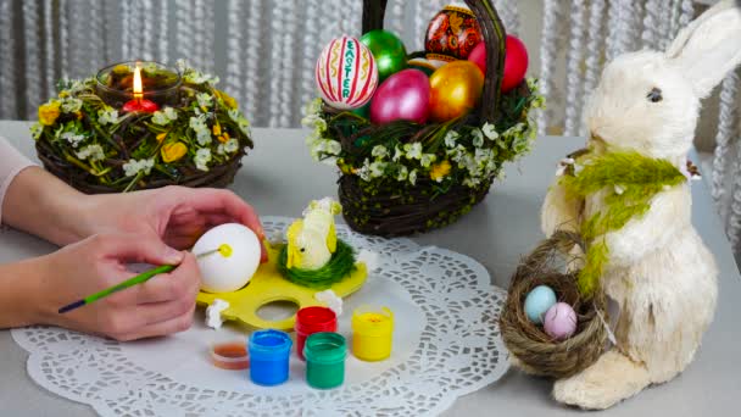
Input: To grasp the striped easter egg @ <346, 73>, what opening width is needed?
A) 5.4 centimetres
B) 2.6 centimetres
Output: A
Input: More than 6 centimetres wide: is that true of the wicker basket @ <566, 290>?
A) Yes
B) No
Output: A
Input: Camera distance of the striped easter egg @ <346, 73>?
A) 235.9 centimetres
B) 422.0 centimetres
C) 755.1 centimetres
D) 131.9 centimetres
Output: D
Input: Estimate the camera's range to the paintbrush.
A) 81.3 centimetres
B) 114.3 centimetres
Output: B
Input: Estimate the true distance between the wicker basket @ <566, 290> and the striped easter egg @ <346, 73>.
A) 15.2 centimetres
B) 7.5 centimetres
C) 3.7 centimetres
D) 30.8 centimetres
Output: D
